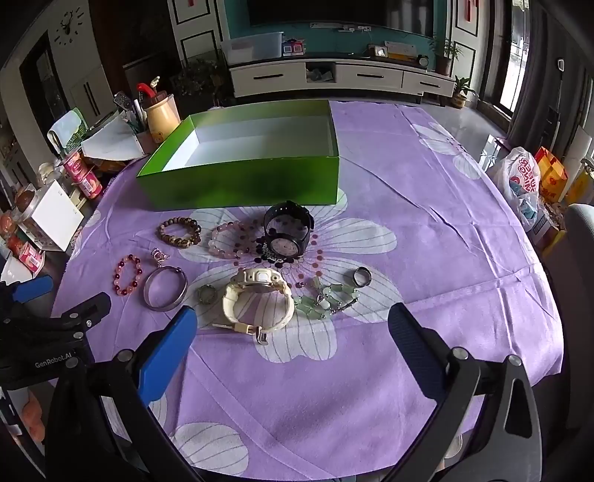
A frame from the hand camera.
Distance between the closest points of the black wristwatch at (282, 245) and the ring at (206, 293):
7.1 centimetres
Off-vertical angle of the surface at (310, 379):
90 degrees
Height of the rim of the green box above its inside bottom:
7.0 centimetres
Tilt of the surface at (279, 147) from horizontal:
1 degree
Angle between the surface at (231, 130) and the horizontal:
89 degrees
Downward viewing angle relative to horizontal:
53 degrees
